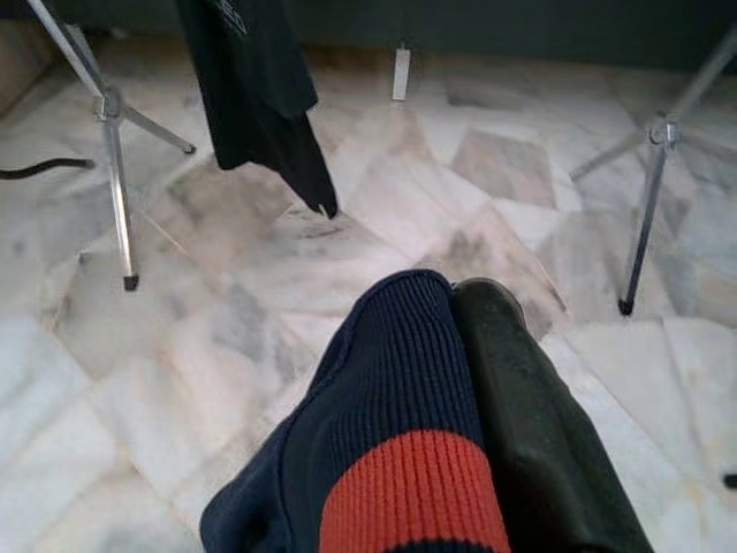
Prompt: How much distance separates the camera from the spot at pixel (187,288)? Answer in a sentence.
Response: It's 1024 millimeters away.

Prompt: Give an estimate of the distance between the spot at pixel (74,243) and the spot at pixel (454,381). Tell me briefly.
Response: Best guess: 1249 millimeters.

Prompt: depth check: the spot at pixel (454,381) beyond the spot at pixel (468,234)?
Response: No.

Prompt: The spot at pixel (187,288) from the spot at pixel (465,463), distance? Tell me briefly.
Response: Approximately 1047 millimeters.

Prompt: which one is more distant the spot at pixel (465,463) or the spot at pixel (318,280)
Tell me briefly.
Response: The spot at pixel (318,280).

